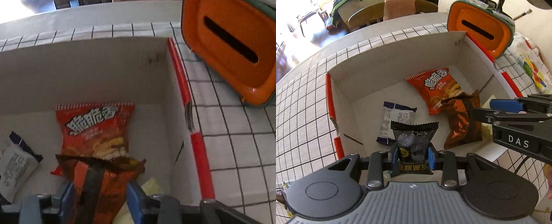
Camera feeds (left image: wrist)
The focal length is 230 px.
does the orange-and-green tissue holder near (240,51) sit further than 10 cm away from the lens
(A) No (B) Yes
B

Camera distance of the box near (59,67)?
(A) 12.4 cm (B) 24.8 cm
B

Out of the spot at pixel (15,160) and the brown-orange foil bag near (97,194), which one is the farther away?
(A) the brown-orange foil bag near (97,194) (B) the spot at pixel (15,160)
B

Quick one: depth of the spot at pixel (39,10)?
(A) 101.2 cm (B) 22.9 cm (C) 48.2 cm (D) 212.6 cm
D

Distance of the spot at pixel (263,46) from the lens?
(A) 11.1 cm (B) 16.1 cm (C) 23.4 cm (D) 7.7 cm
C

